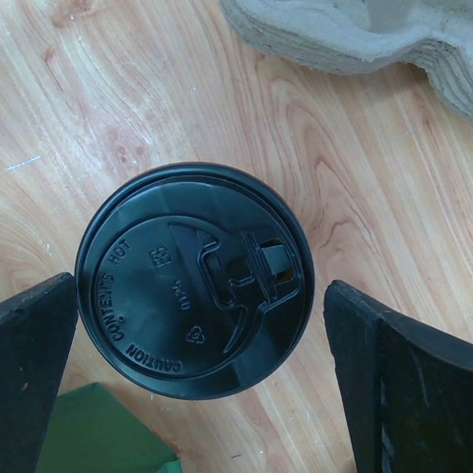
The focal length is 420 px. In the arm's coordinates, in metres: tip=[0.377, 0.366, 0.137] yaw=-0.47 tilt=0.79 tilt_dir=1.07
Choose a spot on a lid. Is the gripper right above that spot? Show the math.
Lid: pixel (195, 265)
Going straight down, the gripper lands at: (199, 285)
Error right in the picture ≈ -0.001 m
Error up in the picture ≈ 0.010 m
Picture right, in the arm's axes = (cos(yaw), sin(yaw)) = (cos(-0.47), sin(-0.47)) = (0.892, -0.453)
Picture up, in the arm's axes = (-sin(yaw), cos(yaw)) = (0.453, 0.892)
Move = error right × picture right + error up × picture up = -0.001 × (0.892, -0.453) + 0.010 × (0.453, 0.892) = (0.004, 0.009) m
Target = tip + move = (0.377, 0.366) + (0.004, 0.009) = (0.381, 0.375) m
Distance to move = √(0.004² + 0.009²) = 0.010 m
Lined up (within 0.02 m)? 0.010 < 0.02, so yes
